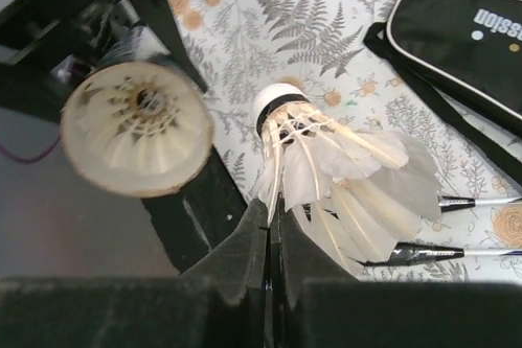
How wide is the white shuttlecock at (135, 124), so I know how far to open the claw?

6.7 centimetres

Work out how far the white shuttlecock at (135, 124) is from the camera's viewpoint.

20.6 centimetres

